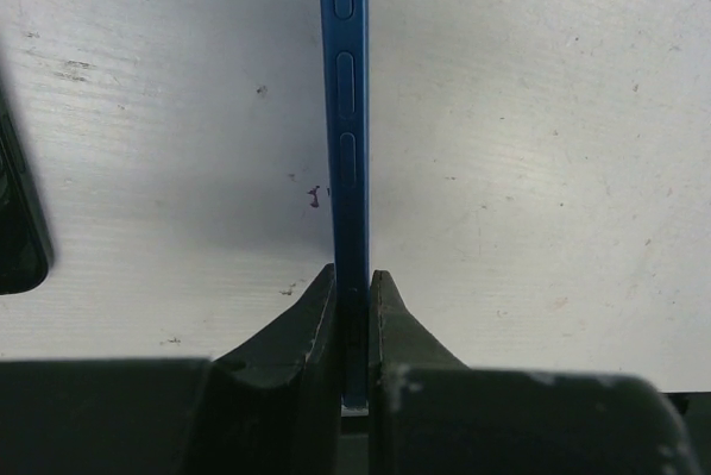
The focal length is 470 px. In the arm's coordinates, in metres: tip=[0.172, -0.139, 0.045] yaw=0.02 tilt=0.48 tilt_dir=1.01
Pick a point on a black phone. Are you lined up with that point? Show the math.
Black phone: at (24, 249)
Spot straight below the gripper: (335, 223)
Offset right in the image: about -0.105 m
Offset up in the image: about 0.006 m, after correcting for the viewing angle (in raw pixels, the point is below the landing spot)
Image right, in the arm's axes = (cos(yaw), sin(yaw)) = (cos(0.02), sin(0.02)) = (1.000, 0.020)
Image up, in the arm's axes = (-sin(yaw), cos(yaw)) = (-0.020, 1.000)
Move = offset right * image right + offset up * image up = -0.105 * (1.000, 0.020) + 0.006 * (-0.020, 1.000) = (-0.105, 0.004) m
Target = tip + move = (0.172, -0.139) + (-0.105, 0.004) = (0.067, -0.135) m
Distance to move = sqrt((-0.105)^2 + 0.004^2) = 0.105 m
Lined up (within 0.02 m)? 0.105 >= 0.02, so no
